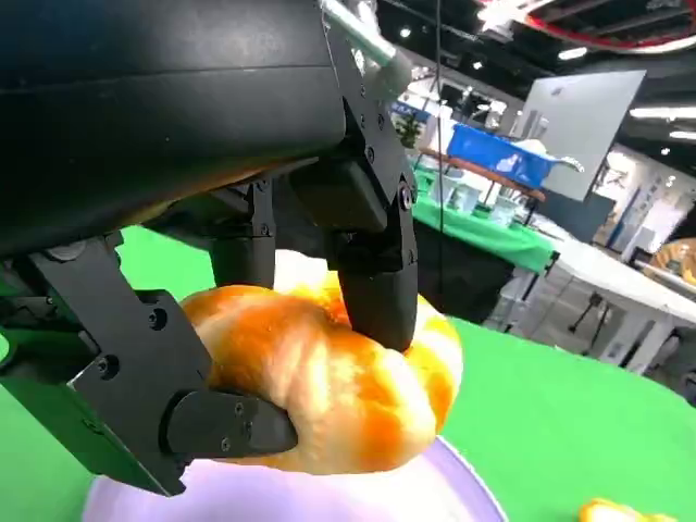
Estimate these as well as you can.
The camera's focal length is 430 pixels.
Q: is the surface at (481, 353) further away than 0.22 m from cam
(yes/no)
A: yes
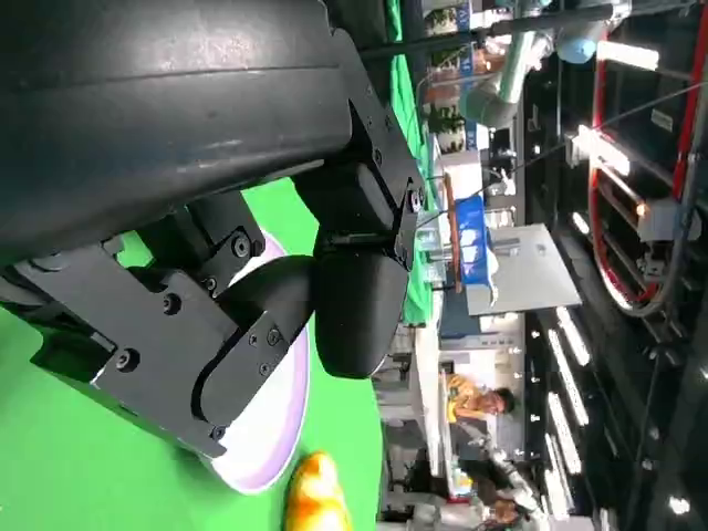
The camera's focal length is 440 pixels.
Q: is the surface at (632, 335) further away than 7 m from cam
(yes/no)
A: no
